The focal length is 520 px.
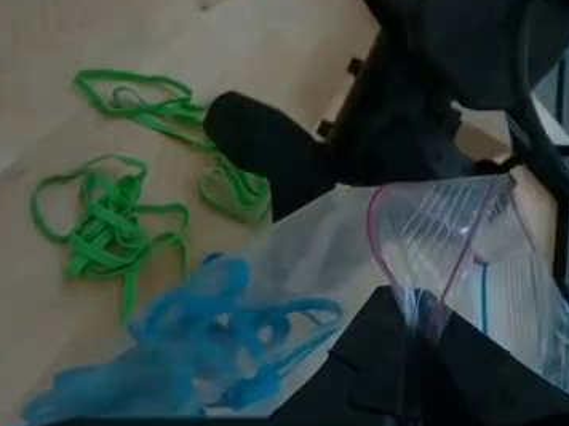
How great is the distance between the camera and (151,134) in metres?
0.363

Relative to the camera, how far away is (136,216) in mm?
330

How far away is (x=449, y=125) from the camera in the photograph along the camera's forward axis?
29.2 cm

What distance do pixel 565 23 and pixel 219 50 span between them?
0.954 feet

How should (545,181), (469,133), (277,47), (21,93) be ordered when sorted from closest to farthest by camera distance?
(21,93)
(277,47)
(469,133)
(545,181)

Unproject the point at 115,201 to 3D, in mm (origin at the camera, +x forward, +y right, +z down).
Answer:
(324, -99, -6)

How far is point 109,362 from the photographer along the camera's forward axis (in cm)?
28.9

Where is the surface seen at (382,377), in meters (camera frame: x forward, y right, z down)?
(0.065, 0.013, 0.021)

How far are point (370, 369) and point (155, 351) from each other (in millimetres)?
246

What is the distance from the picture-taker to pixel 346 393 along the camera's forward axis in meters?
0.062

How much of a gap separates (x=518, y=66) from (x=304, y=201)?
0.127 meters

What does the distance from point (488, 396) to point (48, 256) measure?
0.280 meters

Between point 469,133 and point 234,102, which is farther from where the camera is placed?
point 469,133

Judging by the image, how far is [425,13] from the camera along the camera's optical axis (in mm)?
199

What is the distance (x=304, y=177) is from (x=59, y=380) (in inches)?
6.30

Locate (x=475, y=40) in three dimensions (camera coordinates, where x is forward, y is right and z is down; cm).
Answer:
(20.2, 7.7, -7.0)

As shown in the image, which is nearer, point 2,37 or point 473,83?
point 473,83

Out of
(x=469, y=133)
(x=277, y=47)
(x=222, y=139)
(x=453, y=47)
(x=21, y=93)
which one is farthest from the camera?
(x=469, y=133)

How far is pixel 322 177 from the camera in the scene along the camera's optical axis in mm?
285

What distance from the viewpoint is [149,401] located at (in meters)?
0.272

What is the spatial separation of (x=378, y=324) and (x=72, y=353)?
242 millimetres

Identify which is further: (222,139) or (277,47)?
(277,47)

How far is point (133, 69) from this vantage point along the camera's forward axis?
37.7 cm
